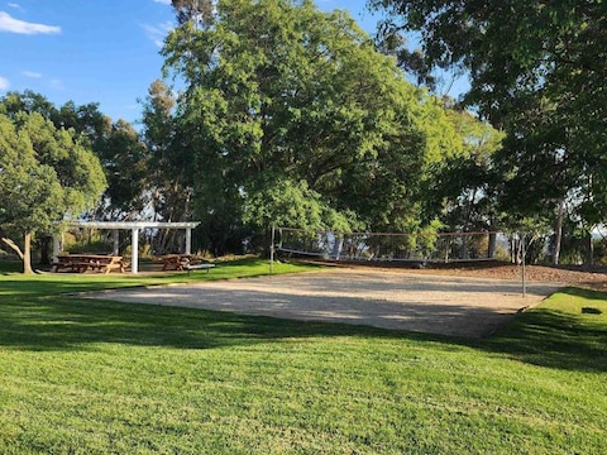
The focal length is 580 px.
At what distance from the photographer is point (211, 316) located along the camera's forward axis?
885 centimetres

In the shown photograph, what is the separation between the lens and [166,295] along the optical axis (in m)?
11.8

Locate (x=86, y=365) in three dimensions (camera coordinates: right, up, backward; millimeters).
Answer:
(-2023, -1291, -5374)

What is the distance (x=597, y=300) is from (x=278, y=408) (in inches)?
432

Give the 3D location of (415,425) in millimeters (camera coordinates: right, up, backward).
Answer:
(755, -1337, -3961)

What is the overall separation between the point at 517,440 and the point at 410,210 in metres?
23.0

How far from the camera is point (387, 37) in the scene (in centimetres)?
915

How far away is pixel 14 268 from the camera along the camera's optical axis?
24601 mm

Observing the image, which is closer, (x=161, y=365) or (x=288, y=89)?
(x=161, y=365)

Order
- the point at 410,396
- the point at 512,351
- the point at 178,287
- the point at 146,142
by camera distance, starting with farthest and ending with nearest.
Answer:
the point at 146,142, the point at 178,287, the point at 512,351, the point at 410,396

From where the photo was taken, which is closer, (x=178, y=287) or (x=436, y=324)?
(x=436, y=324)

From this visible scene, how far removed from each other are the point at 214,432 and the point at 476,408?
195 centimetres

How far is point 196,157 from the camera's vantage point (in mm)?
24420

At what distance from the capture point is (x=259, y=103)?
23.6m

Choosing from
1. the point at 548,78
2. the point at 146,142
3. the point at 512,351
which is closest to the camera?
the point at 512,351

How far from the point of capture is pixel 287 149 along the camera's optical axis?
25.4 m

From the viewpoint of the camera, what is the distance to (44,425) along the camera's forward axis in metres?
3.77

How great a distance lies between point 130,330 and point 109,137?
27054 millimetres

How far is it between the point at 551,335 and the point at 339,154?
18300 mm

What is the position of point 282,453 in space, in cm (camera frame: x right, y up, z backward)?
(-12, -133, -344)

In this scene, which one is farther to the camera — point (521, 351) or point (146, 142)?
point (146, 142)

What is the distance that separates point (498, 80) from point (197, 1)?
3084 centimetres

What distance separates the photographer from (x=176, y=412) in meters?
4.11
